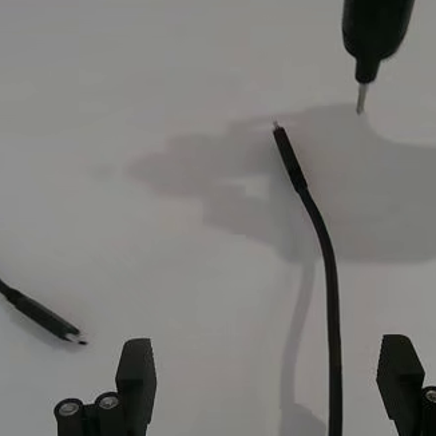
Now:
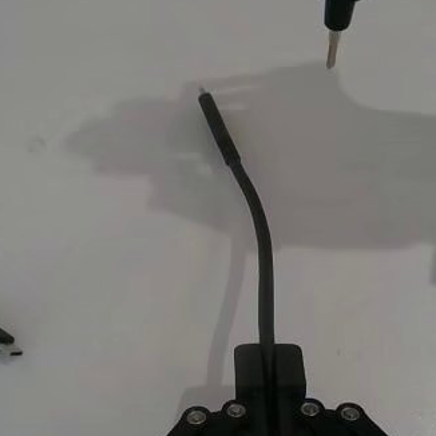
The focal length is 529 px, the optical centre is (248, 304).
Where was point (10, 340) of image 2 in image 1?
[76, 332]
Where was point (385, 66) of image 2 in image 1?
[407, 104]
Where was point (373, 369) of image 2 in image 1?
hidden
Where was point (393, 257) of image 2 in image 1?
[415, 268]
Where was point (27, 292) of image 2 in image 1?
[92, 292]
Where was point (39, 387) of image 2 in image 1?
[102, 372]
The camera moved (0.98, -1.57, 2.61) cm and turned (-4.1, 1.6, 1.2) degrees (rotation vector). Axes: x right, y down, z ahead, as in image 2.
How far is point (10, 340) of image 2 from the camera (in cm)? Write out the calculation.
Same point in image 1: (76, 332)
Lens distortion: small
With the camera's turn undone = (76, 332) rotated by (4.1, -1.6, -1.2) degrees = (60, 298)
Disparity in x = 60 − 10 = 50 px
Pixels from centre = 60 − 248 = -188 px
Depth = (focal length × move right − pixels from centre × move ahead) / disparity = (529 × 0.98 − (-188) × 2.61) / 50 = (518.42 − (-490.68)) / 50 = 1009.1 / 50 = 20.2 cm
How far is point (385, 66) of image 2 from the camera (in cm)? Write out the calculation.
Same point in image 1: (407, 104)
Lens distortion: small
With the camera's turn undone = (407, 104) rotated by (4.1, -1.6, -1.2) degrees = (391, 58)
Disparity in y = 58 − 66 = -8 px, too small to triangulate
Estimated depth ≈ 25.0 cm
